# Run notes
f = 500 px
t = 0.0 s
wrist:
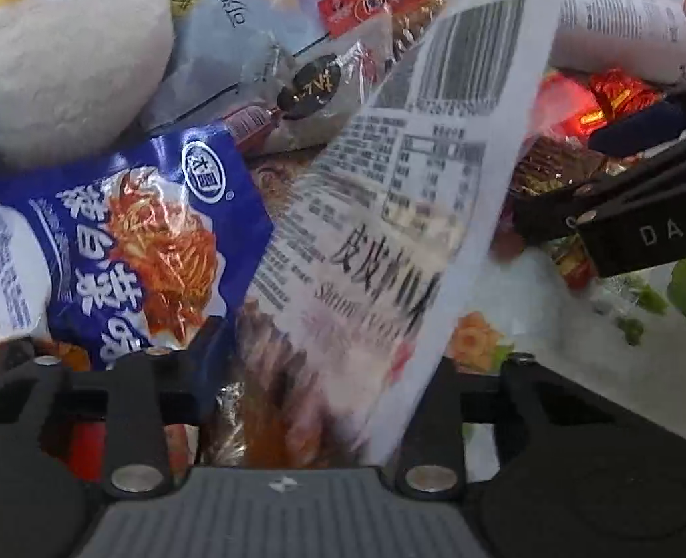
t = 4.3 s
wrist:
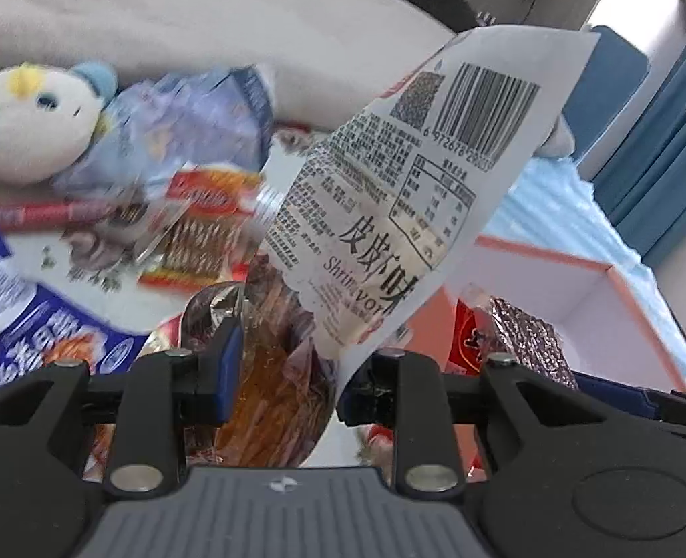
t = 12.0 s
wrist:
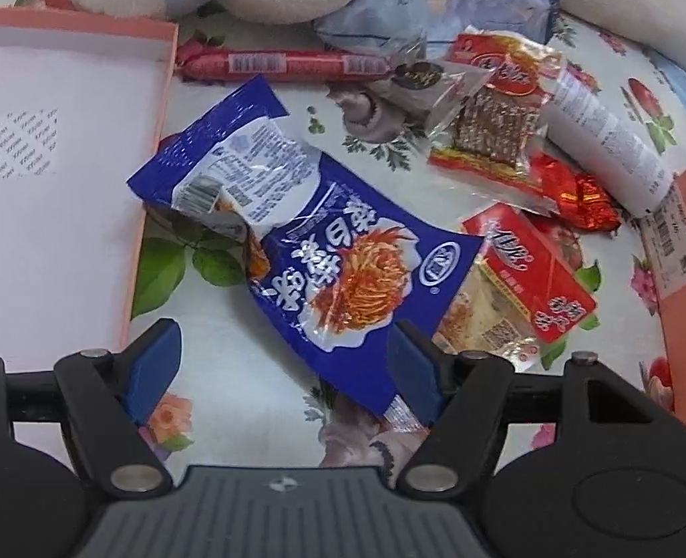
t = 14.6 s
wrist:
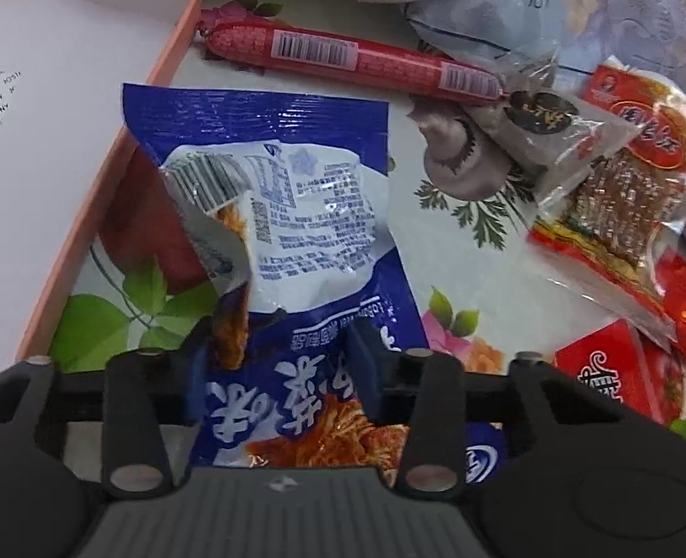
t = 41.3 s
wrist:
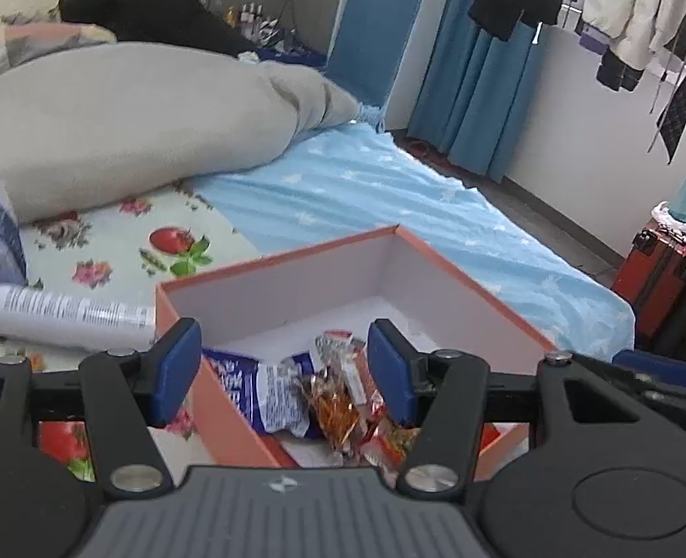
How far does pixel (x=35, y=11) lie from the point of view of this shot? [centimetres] 143.6 cm
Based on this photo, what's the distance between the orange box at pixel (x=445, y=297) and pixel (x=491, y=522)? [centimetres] 58.9 cm
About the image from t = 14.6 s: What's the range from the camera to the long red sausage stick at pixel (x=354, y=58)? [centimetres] 21.9 cm
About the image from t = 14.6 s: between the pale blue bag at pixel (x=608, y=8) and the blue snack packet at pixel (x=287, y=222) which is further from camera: The pale blue bag
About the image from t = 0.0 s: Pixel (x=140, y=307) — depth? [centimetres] 16.7 cm
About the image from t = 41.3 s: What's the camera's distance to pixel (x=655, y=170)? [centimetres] 194.8 cm
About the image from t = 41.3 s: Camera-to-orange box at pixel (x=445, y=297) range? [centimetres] 63.4 cm
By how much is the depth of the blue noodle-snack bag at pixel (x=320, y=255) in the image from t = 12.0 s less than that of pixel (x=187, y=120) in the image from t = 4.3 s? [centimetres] 23.8 cm
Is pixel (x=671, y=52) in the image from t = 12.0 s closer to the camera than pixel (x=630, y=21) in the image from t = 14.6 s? No
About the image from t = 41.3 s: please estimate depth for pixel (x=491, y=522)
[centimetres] 5.6 cm
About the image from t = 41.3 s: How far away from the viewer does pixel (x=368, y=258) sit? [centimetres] 66.6 cm
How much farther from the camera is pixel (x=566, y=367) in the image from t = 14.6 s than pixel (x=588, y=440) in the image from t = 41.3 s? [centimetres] 14.3 cm
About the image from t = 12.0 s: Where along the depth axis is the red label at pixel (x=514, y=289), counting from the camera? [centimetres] 31.3 cm
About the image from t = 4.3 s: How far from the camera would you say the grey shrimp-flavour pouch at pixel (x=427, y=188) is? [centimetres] 10.3 cm
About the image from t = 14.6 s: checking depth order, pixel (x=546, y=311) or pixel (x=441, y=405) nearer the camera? Pixel (x=441, y=405)
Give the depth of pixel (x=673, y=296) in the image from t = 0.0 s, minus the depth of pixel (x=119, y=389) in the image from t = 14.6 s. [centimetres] 10.1 cm
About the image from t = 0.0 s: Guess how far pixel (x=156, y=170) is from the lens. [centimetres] 20.4 cm
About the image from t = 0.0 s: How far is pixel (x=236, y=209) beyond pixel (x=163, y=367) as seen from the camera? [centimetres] 10.5 cm
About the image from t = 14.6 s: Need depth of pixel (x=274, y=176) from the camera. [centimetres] 14.0 cm
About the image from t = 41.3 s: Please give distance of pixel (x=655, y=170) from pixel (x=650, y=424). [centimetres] 239.5 cm
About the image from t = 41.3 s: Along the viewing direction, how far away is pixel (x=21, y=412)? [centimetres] 7.2 cm
